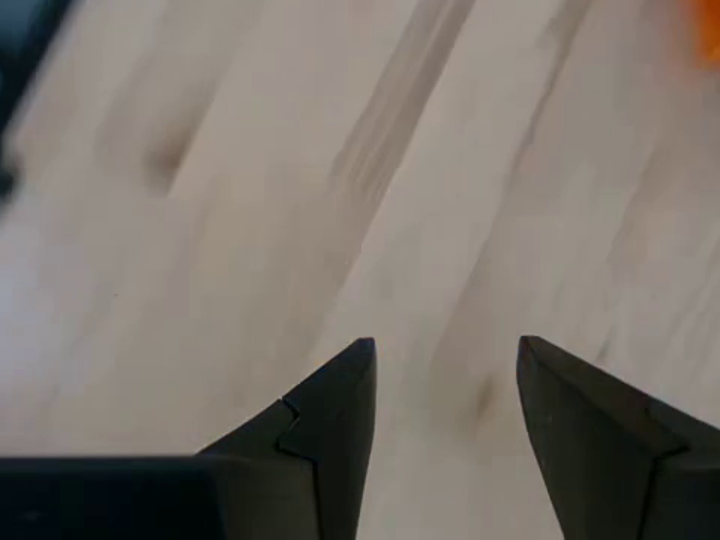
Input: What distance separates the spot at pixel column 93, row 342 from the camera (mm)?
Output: 224 millimetres
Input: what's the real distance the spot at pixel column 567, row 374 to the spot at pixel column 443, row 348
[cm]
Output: 11.3 centimetres
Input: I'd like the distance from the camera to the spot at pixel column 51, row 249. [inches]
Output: 9.3 inches
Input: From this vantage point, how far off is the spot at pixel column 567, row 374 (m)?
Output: 0.081 metres
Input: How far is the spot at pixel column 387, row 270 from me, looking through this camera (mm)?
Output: 202 millimetres
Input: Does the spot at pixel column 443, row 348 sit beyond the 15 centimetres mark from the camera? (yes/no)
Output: Yes
